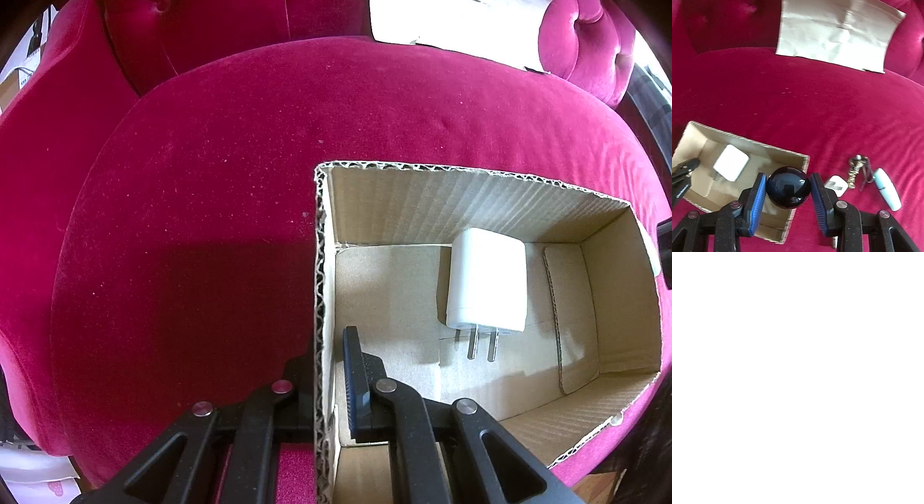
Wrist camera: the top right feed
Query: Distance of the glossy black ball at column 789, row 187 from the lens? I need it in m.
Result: Approximately 0.104 m.
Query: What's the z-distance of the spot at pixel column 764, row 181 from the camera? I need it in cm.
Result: Its depth is about 10.5 cm.
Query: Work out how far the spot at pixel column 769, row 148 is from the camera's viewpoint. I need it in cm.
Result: The camera is 19.1 cm from the spot at pixel column 769, row 148.
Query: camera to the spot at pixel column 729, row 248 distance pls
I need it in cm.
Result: I'd say 3.8 cm.
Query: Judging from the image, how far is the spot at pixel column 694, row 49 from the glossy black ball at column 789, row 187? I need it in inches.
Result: Roughly 25.4 in.
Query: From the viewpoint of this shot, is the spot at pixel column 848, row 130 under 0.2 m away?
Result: no
